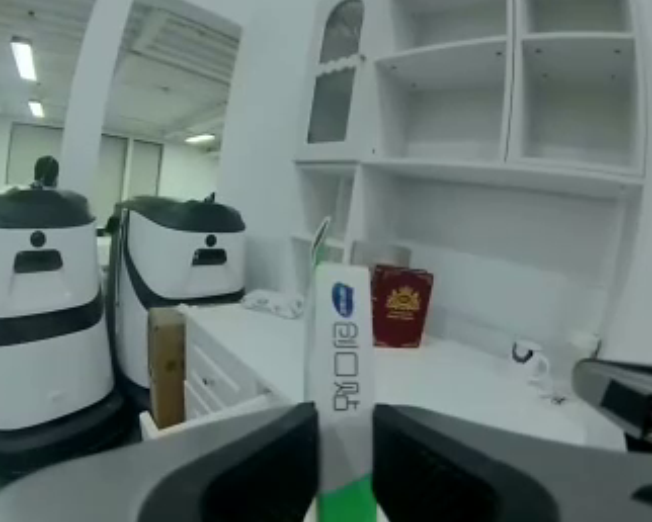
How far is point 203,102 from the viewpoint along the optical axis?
4.071m

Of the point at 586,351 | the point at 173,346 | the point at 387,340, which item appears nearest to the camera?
the point at 586,351

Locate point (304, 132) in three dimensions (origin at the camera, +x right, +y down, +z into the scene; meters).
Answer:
(-0.078, -0.457, 1.035)

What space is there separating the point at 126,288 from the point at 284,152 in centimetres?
102.4

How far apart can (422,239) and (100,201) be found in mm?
5743

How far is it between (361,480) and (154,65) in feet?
13.285

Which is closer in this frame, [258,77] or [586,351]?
[586,351]

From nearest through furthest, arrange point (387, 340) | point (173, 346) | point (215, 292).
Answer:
point (387, 340) < point (173, 346) < point (215, 292)

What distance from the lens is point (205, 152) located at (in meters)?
5.188

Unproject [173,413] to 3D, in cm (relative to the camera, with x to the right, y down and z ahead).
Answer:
(-60.2, 60.0, 107.2)

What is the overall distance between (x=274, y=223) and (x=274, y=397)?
111.8 centimetres

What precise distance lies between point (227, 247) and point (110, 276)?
0.656 metres

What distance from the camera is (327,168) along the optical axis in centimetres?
102.1

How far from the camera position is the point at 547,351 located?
0.740 metres

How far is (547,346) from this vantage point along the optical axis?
0.740 meters

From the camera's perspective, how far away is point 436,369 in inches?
28.87

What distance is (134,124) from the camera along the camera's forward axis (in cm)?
469.1

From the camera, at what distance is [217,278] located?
141.0cm

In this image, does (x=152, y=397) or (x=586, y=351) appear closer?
(x=586, y=351)

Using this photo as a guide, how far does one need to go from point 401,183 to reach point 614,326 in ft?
2.591

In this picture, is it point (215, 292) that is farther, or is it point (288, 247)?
point (215, 292)

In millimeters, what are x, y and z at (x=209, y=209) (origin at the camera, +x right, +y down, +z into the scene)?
(-535, -235, 1350)

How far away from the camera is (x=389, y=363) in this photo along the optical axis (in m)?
0.754
